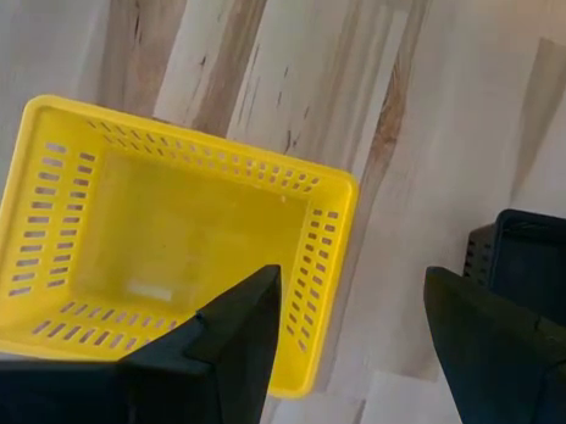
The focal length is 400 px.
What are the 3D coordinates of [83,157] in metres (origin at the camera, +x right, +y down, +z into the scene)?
(-0.106, -0.029, 0.223)

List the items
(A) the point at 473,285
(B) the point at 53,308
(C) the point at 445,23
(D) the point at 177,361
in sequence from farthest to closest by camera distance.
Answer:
(C) the point at 445,23 → (B) the point at 53,308 → (A) the point at 473,285 → (D) the point at 177,361

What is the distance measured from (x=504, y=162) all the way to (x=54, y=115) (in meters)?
0.262

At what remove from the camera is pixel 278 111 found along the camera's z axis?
0.246m

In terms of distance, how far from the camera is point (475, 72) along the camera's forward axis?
0.252 m

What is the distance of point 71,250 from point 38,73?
0.102 m

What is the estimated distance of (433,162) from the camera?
9.90 inches

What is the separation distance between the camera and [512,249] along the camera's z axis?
0.826 feet

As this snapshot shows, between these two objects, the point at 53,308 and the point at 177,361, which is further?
the point at 53,308

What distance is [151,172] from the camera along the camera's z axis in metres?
0.241

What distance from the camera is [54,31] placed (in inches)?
9.41

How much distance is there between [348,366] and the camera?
25.1 cm

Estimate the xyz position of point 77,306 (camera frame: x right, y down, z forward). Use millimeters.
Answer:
(-114, 53, 232)

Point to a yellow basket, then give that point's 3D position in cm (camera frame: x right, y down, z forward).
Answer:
(159, 232), at (-7.2, 1.2, 24.2)

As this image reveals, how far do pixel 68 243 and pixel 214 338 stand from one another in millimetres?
192

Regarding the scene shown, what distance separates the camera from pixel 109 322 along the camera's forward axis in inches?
8.70

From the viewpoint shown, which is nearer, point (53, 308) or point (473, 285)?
point (473, 285)

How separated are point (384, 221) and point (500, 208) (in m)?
0.083
